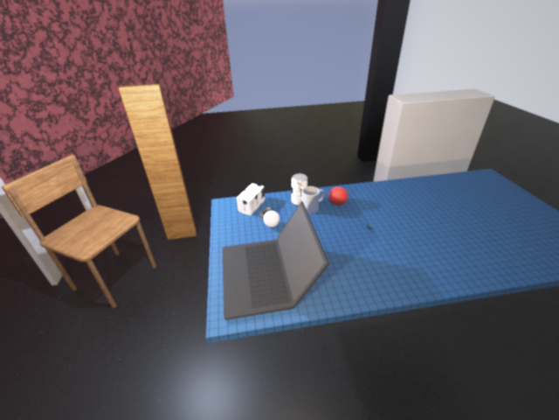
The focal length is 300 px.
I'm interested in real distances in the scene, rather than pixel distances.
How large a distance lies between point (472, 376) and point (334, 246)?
1.187 meters

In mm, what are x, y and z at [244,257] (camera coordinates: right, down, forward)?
(-122, 165, 1032)

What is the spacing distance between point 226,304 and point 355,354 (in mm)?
1109

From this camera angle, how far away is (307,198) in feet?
3.972

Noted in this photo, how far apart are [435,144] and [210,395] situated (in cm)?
203.8

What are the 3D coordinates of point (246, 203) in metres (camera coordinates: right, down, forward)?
(-0.134, -0.027, 1.223)

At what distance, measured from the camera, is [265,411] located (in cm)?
144.7

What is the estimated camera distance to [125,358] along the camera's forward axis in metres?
1.683

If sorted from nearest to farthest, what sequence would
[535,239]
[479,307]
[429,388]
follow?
[535,239] < [429,388] < [479,307]

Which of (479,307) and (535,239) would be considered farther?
(479,307)

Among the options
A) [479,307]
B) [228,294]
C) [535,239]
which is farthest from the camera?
[479,307]

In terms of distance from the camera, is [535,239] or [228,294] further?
[535,239]

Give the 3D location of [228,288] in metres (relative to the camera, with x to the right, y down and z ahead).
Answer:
(-0.159, 0.243, 0.925)

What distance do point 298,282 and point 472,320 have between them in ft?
5.004

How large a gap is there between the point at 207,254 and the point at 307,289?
5.437ft

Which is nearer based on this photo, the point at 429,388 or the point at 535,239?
the point at 535,239

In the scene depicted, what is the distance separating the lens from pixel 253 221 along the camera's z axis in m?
1.215

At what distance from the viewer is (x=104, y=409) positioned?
1476 mm

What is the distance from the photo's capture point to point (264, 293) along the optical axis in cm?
90.4

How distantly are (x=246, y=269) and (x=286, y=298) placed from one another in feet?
0.589

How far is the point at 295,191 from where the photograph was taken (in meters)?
1.263

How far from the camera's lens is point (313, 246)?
86.8 centimetres

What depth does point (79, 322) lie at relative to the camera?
1881 mm
